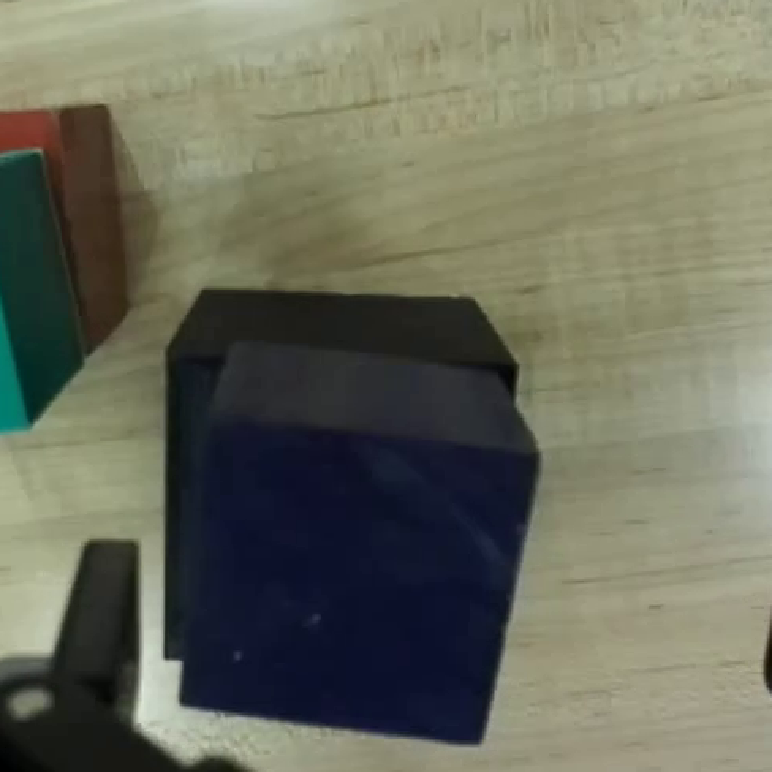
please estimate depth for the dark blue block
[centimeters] 17 cm.
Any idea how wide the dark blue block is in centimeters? 5 cm.
